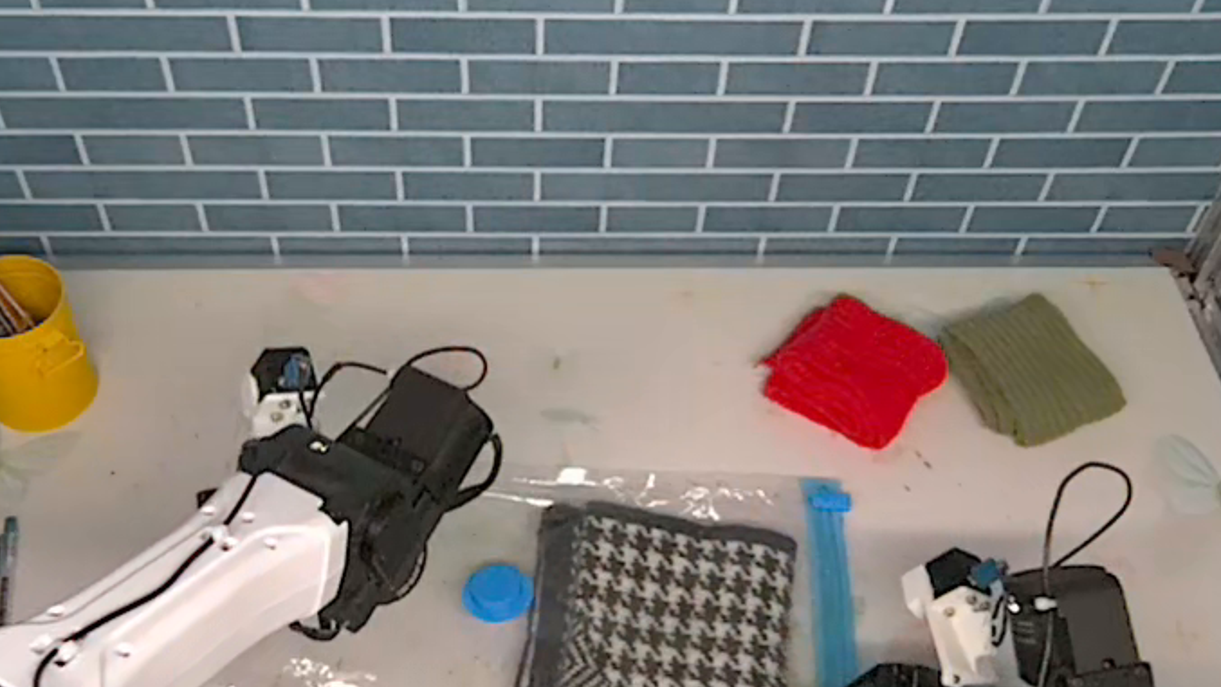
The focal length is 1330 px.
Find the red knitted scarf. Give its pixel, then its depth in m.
(855, 370), 1.101 m
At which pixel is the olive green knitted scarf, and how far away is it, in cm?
(1023, 363), 110.1 cm
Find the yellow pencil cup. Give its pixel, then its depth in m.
(40, 379), 1.070 m
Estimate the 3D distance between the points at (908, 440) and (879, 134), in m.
0.271
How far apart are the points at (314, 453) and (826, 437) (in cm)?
58.0
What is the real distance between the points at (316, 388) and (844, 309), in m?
0.531
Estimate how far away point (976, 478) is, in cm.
109.8
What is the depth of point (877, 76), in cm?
111.3
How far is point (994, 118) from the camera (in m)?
1.145
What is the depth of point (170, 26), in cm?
106.9
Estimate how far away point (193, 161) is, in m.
1.181
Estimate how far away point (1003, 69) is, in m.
1.110
